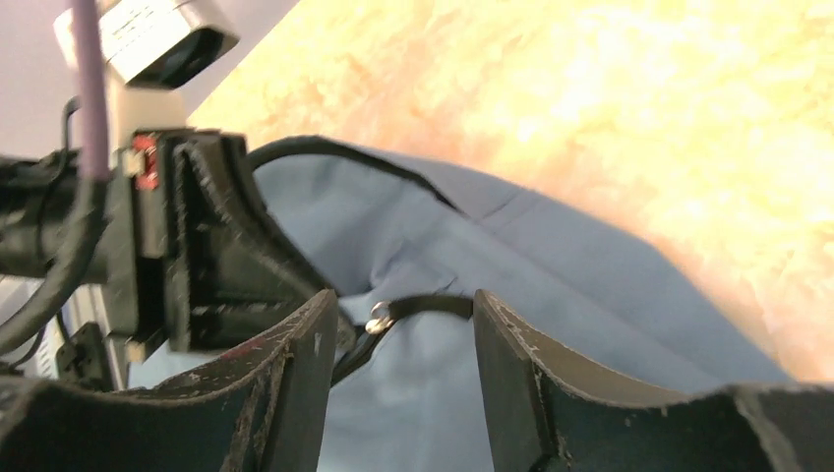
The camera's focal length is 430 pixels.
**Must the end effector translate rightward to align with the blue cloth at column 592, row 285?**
yes

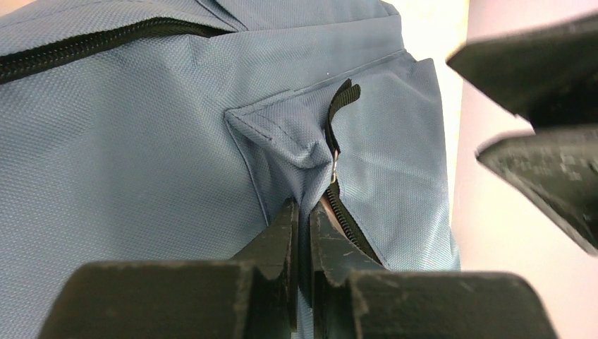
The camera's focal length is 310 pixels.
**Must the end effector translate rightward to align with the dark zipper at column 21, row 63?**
no

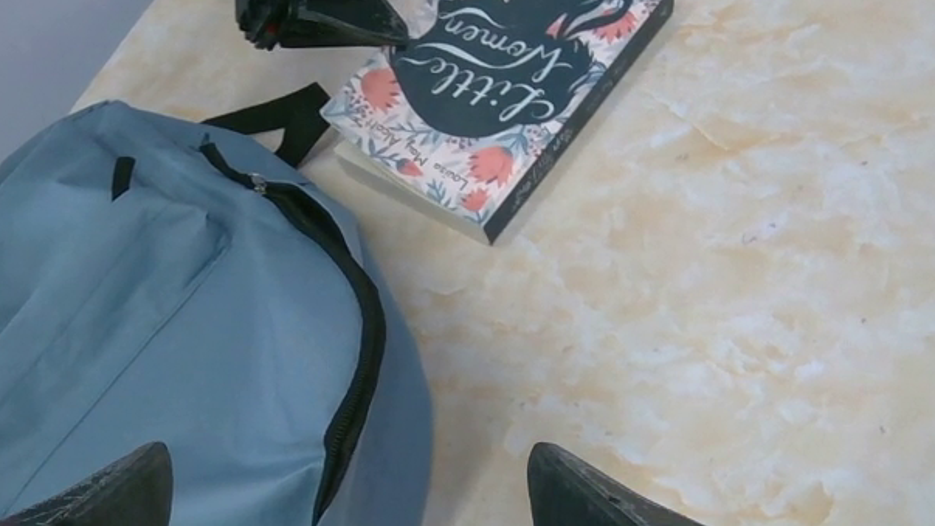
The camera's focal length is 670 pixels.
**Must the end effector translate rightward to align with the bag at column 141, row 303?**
no

